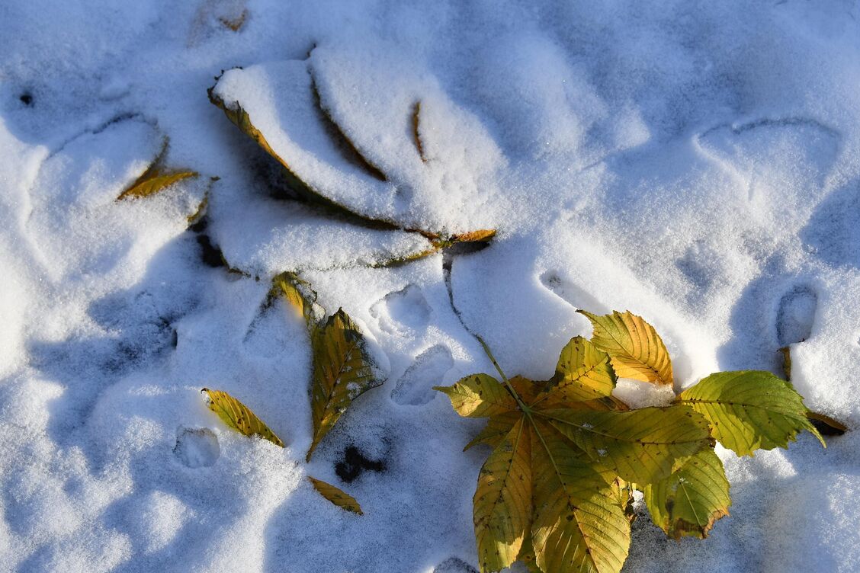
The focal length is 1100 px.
* **far object the small yellow leaf located at (x=504, y=500) vs the leaf partially buried in snow located at (x=326, y=154):** the leaf partially buried in snow
* **longest side of the leaf partially buried in snow located at (x=326, y=154):** 20 cm
* **3D dist the leaf stem located at (x=502, y=375) to the leaf partially buried in snow located at (x=326, y=154):** 22 cm
* **true distance the fallen leaf cluster located at (x=610, y=454) to the green leaflet located at (x=575, y=521):** 5 cm
